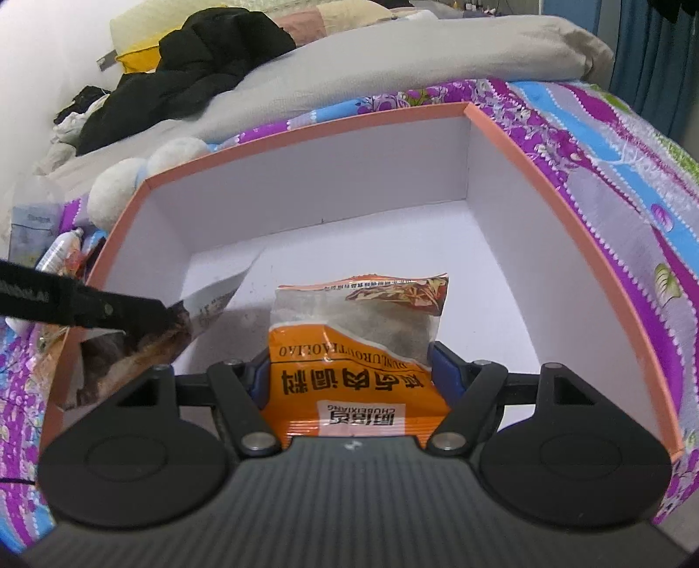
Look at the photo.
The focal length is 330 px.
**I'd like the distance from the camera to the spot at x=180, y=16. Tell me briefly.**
In camera coordinates, the spot at x=180, y=16 has a depth of 112.0 cm.

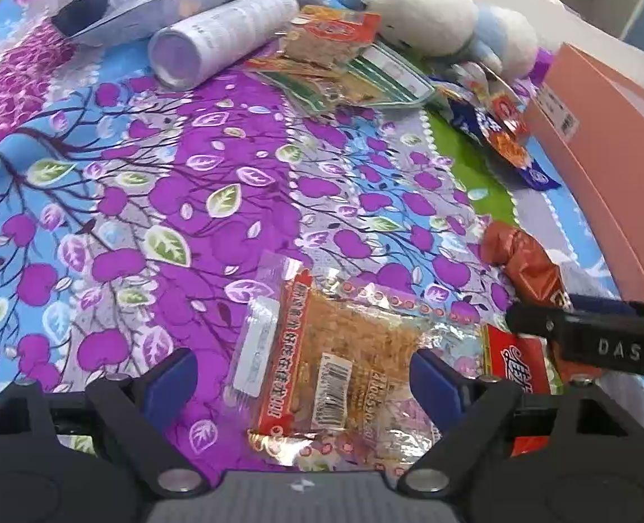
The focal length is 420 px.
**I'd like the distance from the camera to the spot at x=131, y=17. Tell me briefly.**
In camera coordinates, the spot at x=131, y=17 has a depth of 27.8 cm.

